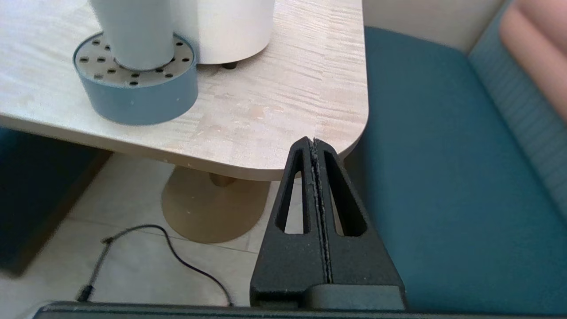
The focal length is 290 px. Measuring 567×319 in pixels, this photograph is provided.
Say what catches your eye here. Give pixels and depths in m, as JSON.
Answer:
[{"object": "cup", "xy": [133, 31], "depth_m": 0.263}]

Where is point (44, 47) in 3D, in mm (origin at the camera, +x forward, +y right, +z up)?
(382, -325, 152)

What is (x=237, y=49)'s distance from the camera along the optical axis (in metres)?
0.38

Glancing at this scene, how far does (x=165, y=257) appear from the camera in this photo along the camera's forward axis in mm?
921

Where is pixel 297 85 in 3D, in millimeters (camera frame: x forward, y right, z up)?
(399, 18, 105)

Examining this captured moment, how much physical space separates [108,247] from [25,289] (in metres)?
0.22

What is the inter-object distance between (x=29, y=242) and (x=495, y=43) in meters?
1.78

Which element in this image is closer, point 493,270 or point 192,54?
point 192,54

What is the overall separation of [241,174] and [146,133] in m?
0.11

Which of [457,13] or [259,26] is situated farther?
[457,13]

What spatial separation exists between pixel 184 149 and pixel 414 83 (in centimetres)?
98.0

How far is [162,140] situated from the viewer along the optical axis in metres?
0.30

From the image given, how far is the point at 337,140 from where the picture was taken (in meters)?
0.34

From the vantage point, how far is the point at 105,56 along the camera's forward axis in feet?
0.98

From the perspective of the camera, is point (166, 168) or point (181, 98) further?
point (166, 168)

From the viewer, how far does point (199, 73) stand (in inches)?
15.03

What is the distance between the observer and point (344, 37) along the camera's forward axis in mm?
519

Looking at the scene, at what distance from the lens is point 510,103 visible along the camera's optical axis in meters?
1.02
